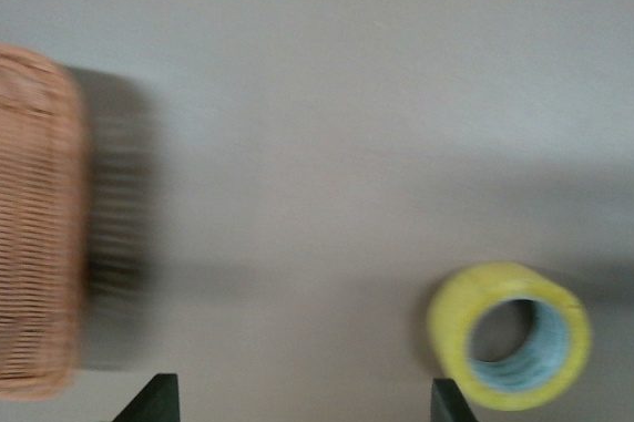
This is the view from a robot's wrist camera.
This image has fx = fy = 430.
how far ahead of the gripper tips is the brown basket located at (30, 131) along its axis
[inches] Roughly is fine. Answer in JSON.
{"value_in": 7}
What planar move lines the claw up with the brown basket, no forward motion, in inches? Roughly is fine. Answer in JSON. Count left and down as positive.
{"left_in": 9, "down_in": -5}
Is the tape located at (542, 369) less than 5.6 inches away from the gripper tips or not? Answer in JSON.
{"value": false}
